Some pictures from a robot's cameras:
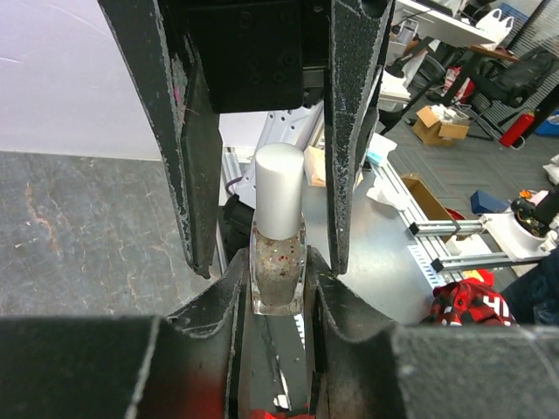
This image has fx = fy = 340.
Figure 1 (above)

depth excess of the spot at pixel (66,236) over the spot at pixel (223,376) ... 52.7 cm
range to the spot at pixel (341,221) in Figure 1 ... 10.8 cm
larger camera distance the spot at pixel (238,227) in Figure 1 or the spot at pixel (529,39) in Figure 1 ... the spot at pixel (529,39) in Figure 1
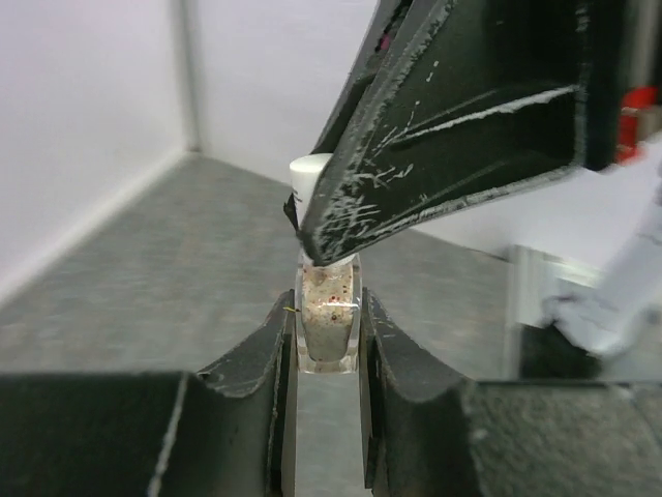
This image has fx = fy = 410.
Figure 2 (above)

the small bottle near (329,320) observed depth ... 12.1 cm
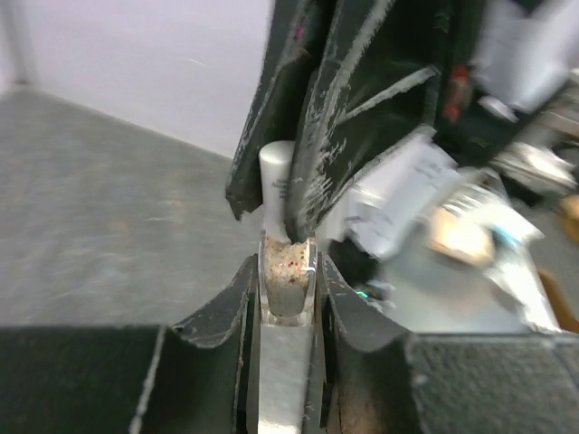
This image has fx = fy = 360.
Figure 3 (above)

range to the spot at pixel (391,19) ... 11.9 cm
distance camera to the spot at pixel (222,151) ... 82.7 cm
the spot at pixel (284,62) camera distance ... 10.5 cm
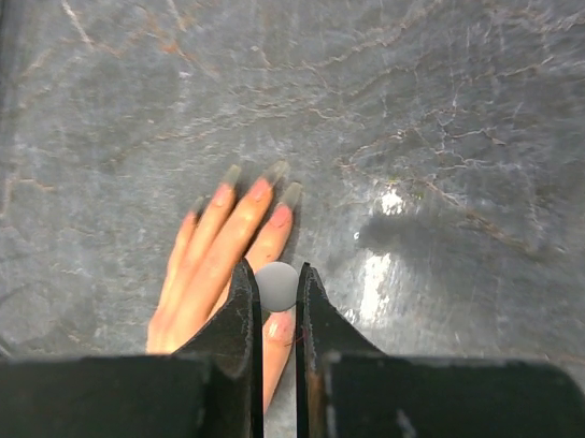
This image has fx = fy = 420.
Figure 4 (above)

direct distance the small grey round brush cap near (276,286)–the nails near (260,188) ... 8.6 cm
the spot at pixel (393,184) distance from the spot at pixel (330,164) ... 3.1 cm
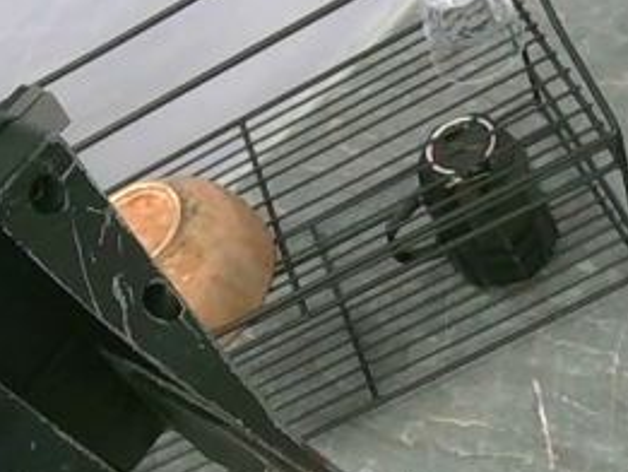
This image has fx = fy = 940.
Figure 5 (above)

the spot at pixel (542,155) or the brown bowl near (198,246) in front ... the brown bowl near (198,246)
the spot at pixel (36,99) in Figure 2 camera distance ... 53.6 cm
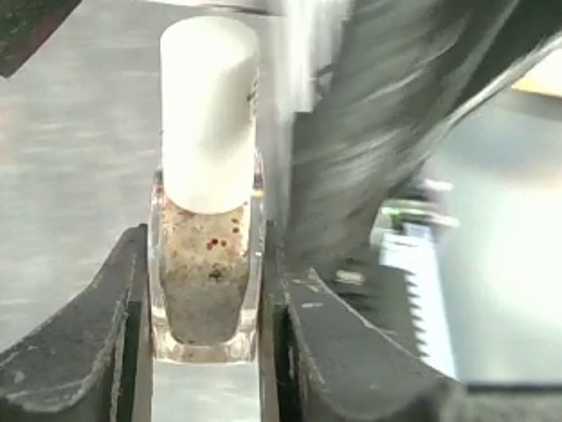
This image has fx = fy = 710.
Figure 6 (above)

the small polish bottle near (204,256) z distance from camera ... 12.1 cm
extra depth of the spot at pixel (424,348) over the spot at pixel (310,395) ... 55.1 cm
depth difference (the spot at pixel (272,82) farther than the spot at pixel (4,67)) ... 63.9 cm
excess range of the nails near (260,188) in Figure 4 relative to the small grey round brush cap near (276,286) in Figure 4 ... 7.8 cm
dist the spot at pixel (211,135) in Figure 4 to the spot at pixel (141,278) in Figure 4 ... 11.5 cm
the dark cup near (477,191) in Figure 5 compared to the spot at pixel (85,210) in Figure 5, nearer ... the spot at pixel (85,210) in Figure 5
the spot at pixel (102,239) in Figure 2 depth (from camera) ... 68.5 cm
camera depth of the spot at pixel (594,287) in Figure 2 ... 46.2 cm
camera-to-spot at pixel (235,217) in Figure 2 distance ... 76.5 cm
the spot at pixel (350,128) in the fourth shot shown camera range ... 18.4 cm
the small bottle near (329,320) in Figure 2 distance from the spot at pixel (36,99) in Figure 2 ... 61.9 cm
